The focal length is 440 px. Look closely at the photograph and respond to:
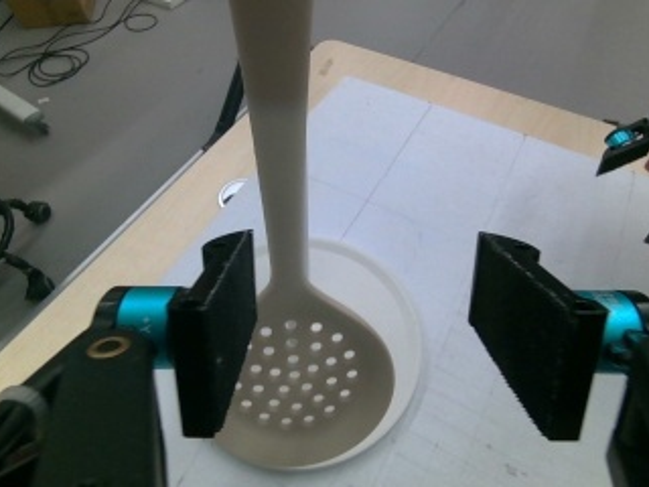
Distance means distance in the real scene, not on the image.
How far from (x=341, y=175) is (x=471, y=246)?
0.162 metres

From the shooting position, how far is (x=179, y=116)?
59.27 inches

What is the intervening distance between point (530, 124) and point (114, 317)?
1.994 ft

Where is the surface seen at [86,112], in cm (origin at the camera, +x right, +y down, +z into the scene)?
(-83.2, -45.7, 151.4)

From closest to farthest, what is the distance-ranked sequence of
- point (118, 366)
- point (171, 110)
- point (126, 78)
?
point (118, 366) < point (171, 110) < point (126, 78)

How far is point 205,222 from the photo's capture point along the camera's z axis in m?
0.471

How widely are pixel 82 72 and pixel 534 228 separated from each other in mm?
1768

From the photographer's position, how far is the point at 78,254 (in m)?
1.178

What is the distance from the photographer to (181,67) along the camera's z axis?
166.8 centimetres

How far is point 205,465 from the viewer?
0.324m

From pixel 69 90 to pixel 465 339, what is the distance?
171.9 centimetres

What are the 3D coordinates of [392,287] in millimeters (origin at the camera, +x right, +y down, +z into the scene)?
(62, 40, 406)

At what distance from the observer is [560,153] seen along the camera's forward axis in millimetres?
526

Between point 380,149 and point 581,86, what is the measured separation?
1.516m

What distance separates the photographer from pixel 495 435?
342mm

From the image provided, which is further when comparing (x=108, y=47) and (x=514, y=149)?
(x=108, y=47)

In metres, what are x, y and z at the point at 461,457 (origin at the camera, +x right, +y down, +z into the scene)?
(0.104, 0.162, 0.332)

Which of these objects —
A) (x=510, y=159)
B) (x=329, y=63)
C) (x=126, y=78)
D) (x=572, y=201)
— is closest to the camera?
(x=572, y=201)

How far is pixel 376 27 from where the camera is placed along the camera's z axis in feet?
6.173

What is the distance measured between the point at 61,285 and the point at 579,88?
72.66 inches

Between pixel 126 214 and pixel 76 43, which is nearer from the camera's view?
pixel 126 214

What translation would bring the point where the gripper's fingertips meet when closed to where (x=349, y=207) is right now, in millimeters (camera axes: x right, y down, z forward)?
(18, -45, 364)

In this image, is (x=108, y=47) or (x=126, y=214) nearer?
(x=126, y=214)

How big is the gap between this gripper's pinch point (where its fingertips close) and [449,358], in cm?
29.9

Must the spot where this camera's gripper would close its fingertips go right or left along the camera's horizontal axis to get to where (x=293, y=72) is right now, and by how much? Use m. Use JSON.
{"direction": "left", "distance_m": 0.021}

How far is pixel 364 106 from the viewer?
0.571 metres

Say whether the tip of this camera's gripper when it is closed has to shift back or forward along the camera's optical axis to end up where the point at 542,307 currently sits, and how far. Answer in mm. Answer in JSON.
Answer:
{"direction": "back", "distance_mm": 33}
